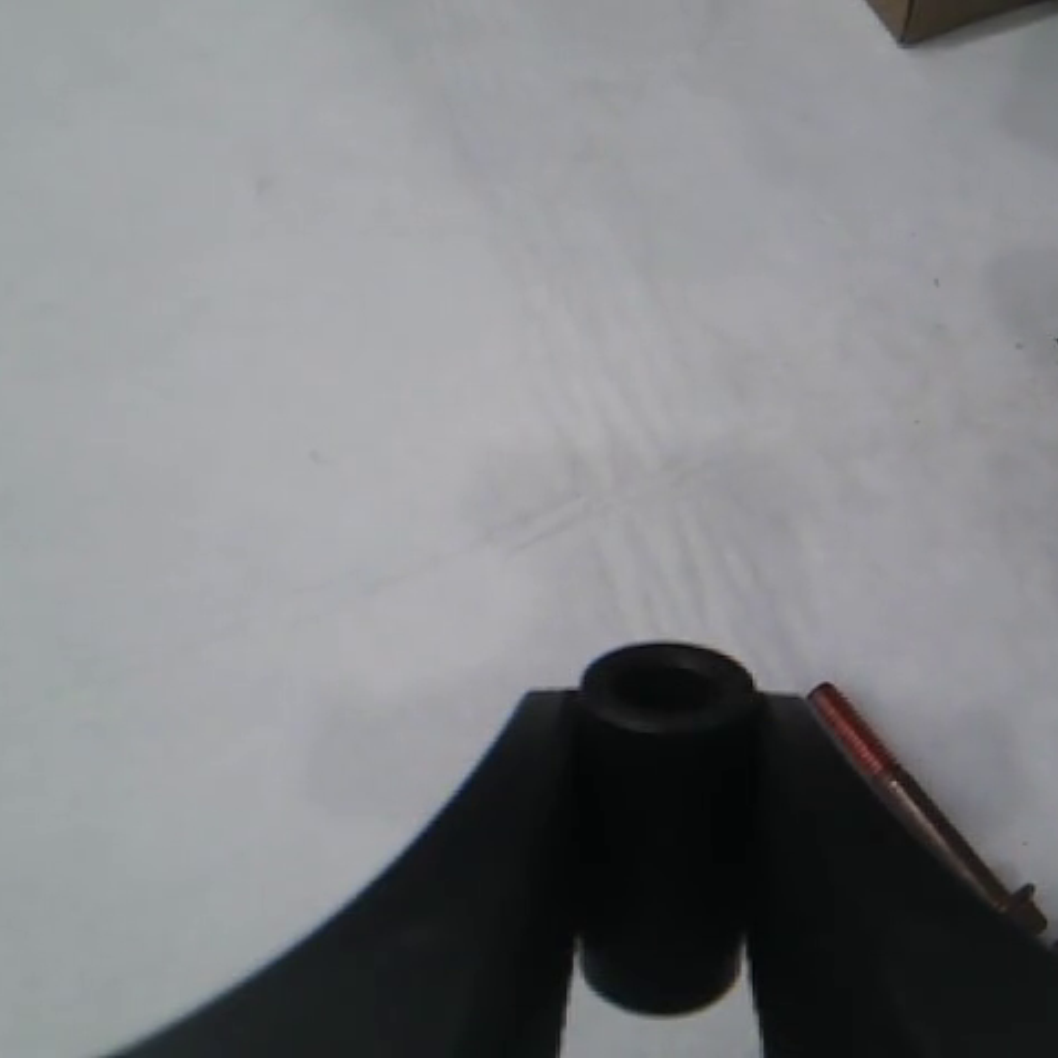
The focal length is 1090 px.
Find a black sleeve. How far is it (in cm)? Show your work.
Pixel: (665, 859)
Edges: (647, 1015), (677, 642)
Apparent size = √((677 - 647)² + (1015 - 642)²) = 374 px
Physical size ≈ 3.8 cm
Distance = focal length · physical size / apparent size = 1090 · 3.8 / 374 = 11.1 cm
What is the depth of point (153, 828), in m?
0.27
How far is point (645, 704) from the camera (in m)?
0.11
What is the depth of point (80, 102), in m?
0.39
